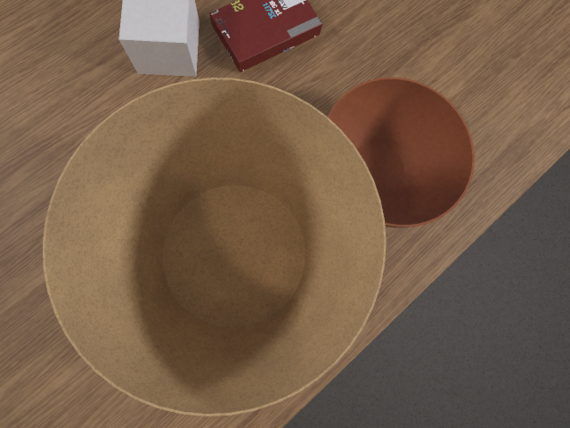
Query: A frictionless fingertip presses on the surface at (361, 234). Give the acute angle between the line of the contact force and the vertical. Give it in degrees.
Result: about 84°
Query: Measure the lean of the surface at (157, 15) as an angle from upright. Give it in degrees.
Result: about 90°
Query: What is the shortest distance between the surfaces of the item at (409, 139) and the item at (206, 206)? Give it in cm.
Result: about 1.9 cm
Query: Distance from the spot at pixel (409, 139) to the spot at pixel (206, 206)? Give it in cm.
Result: about 25.9 cm
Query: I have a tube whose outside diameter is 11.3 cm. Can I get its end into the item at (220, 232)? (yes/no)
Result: yes
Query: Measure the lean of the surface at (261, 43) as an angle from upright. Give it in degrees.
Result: about 90°
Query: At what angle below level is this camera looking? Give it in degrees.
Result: about 79°
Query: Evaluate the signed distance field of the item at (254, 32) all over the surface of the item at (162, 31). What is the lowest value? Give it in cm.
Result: about 1.6 cm
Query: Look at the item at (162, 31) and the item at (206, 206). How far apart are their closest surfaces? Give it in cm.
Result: about 13.0 cm
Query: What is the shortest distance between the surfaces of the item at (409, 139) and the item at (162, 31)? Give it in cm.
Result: about 17.3 cm
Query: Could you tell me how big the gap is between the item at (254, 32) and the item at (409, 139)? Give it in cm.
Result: about 12.1 cm
